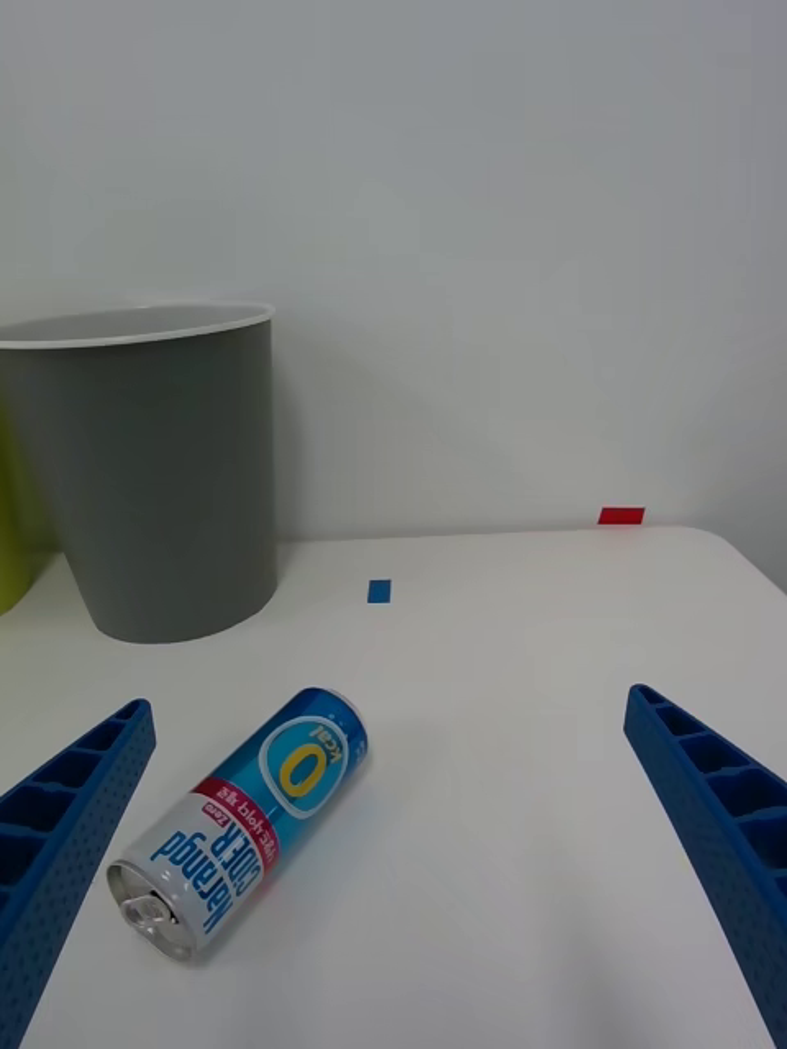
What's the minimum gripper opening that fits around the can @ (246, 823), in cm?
5.5 cm
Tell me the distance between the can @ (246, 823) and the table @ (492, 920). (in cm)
11.9 cm
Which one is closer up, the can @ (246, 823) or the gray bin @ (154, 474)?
the can
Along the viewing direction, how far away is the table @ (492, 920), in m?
0.288 m
